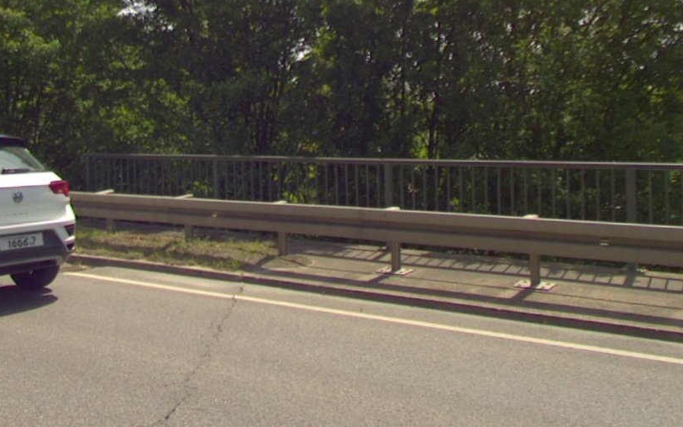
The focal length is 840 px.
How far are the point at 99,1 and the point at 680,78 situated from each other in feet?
28.7

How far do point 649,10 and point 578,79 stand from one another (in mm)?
1206

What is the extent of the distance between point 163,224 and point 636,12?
26.0 feet

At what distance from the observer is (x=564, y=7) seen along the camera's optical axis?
11.5m

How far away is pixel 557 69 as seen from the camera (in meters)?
11.2

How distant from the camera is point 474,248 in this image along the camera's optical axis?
7.87 meters

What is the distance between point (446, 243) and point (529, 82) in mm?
4725

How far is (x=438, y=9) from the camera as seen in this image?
1405 centimetres

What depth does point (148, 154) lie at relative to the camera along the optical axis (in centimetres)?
1459

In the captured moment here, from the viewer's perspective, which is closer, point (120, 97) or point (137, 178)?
point (137, 178)

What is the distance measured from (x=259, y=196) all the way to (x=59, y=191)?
492cm

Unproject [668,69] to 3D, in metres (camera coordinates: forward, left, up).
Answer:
(11.01, -3.86, 1.72)

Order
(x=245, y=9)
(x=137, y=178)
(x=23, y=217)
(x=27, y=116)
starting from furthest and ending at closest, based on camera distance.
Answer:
(x=27, y=116) > (x=245, y=9) > (x=137, y=178) > (x=23, y=217)

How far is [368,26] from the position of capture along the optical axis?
11913 millimetres

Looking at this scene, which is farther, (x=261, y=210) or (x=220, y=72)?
(x=220, y=72)

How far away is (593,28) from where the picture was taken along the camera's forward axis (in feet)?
43.7

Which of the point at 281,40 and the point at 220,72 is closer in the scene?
the point at 220,72

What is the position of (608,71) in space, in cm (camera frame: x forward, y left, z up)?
(1139, -331, 177)

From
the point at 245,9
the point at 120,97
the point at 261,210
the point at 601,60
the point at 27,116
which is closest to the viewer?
the point at 261,210

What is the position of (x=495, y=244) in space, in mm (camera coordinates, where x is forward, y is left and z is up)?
(7759, -1282, -240)

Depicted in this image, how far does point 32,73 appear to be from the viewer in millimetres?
16784

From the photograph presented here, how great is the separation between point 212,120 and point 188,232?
8814mm

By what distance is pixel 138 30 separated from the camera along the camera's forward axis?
14.5 m
